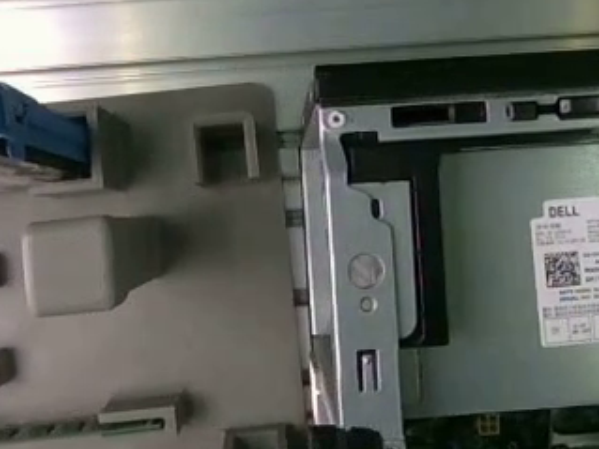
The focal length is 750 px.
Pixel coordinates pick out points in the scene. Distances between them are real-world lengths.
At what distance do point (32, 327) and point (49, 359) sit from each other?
18 mm

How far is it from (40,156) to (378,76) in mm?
137

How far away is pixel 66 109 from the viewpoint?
0.334 meters

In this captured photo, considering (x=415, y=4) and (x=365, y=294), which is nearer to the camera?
(x=365, y=294)

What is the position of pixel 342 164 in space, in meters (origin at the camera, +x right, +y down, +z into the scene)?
(0.012, -0.017, 0.204)

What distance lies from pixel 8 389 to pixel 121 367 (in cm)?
5.7

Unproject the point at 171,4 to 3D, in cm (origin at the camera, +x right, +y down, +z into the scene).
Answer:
(-6.5, -11.2, 37.2)

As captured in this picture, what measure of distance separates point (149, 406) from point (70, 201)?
0.106 meters

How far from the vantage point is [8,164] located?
25.7 centimetres

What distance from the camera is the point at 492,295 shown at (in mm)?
218

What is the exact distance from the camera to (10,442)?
35.5 centimetres

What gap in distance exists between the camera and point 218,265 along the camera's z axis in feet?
1.211

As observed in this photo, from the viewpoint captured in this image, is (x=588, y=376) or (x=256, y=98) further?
(x=256, y=98)

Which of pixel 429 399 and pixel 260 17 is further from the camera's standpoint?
pixel 260 17

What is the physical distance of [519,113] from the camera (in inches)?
8.15

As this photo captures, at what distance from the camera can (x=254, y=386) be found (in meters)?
0.371

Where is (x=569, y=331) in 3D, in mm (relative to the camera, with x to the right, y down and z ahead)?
(79, 31, 219)

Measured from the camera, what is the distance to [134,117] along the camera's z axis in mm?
366

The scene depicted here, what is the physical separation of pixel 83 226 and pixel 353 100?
92mm

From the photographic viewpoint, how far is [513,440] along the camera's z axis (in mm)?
358

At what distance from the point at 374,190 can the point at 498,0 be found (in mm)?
219
